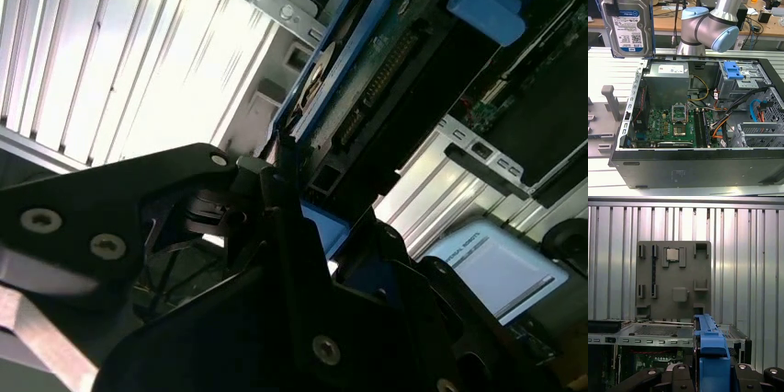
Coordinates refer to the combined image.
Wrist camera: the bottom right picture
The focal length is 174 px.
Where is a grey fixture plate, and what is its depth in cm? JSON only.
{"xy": [690, 272], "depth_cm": 48.3}
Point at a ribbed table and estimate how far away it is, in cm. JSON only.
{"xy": [777, 270], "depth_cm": 49.8}
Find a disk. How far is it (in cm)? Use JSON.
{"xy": [709, 350], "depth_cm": 12.2}
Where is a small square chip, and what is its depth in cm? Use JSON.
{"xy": [673, 253], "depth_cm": 47.6}
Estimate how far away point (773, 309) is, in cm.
49.3
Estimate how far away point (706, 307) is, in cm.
48.5
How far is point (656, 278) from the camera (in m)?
0.482
